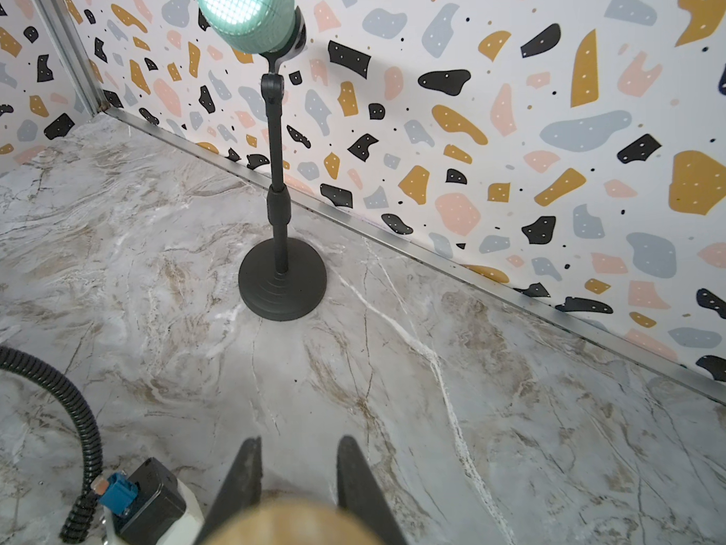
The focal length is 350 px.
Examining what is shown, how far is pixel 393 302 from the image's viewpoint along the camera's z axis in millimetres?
468

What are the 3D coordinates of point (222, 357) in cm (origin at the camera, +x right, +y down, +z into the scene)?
(-16.3, 9.2, 39.0)

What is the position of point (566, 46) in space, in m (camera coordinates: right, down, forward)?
(0.169, -0.180, 0.330)

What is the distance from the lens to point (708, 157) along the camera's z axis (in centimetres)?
35.3

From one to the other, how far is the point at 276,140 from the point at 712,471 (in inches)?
20.28

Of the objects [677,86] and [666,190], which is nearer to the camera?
[677,86]

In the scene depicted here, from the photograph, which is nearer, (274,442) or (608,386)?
(274,442)

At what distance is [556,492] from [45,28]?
0.923m

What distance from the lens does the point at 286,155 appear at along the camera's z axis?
538 mm

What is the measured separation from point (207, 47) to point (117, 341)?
15.16 inches

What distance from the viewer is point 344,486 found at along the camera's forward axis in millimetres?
81

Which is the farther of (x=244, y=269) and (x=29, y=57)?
(x=29, y=57)

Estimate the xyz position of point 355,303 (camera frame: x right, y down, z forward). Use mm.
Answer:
(-13, 36, 459)

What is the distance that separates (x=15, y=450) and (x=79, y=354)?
98mm

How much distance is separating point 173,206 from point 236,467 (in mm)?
508

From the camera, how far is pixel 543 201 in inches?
17.12

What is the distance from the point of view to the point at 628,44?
31.6 cm

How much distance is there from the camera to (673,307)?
0.463 metres

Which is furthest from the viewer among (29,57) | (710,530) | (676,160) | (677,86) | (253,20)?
(29,57)

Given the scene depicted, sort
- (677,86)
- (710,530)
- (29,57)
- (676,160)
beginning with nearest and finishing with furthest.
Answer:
(677,86), (676,160), (710,530), (29,57)

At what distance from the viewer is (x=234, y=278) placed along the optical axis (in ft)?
1.470

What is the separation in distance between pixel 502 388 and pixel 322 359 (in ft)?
0.655

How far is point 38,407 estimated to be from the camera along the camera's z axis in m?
0.325
